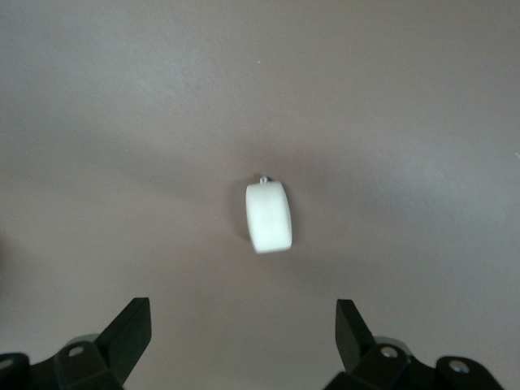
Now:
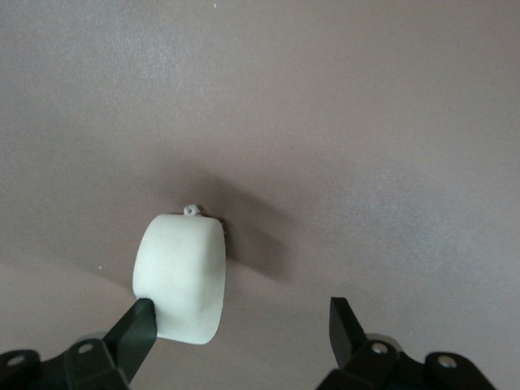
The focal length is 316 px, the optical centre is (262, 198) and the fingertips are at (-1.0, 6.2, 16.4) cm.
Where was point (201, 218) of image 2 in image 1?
[272, 183]
